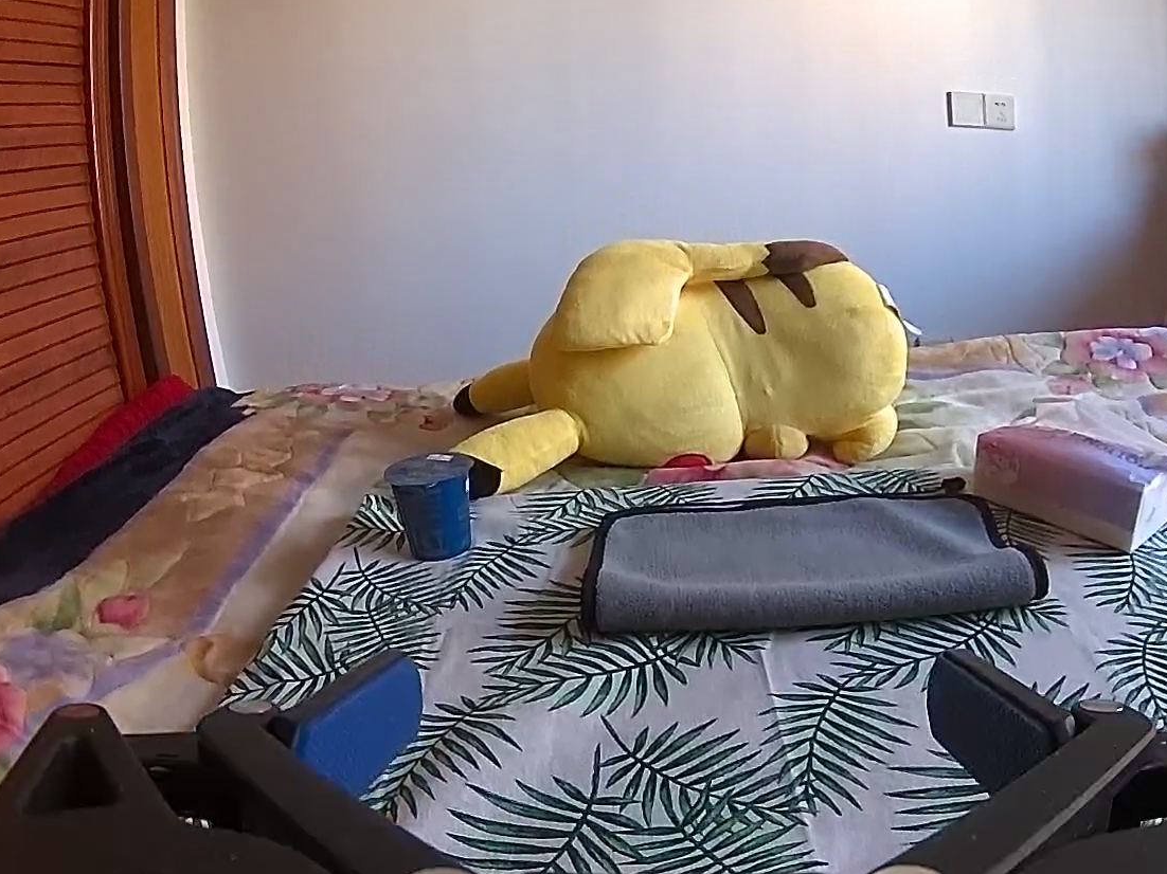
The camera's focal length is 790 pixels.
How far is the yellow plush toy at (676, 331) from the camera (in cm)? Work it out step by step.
Actual span ≈ 20.9 cm
Opposite edges: (669, 242), (686, 453)
Span in pixels = sqrt((686 - 669)^2 + (453 - 242)^2) = 212 px
Depth = focal length * actual span / span in pixels = 790 * 20.9 / 212 = 77.9 cm
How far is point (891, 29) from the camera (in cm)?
151.5
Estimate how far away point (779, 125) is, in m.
1.60
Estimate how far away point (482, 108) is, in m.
1.56
